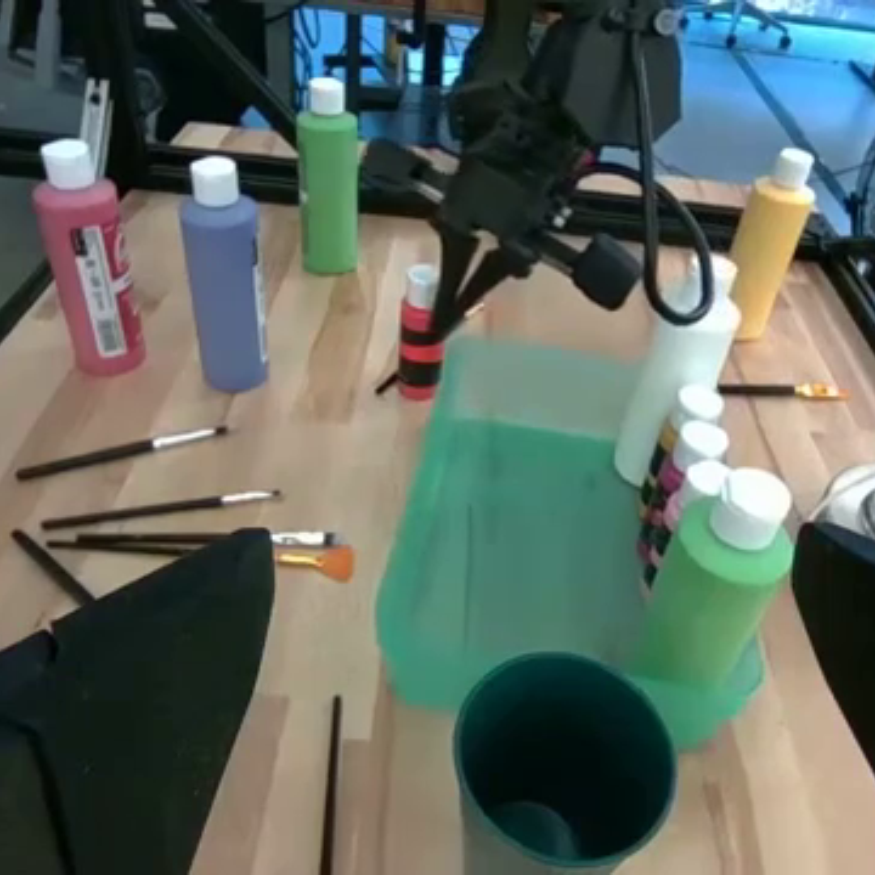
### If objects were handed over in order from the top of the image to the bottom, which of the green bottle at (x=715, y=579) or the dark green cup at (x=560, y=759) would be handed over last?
The dark green cup

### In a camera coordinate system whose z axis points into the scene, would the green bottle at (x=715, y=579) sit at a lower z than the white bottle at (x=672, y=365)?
Yes

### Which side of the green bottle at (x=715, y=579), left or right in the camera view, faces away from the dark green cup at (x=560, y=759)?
Right

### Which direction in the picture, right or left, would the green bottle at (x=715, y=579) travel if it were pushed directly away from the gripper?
Right

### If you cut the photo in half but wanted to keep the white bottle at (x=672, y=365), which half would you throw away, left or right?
Left

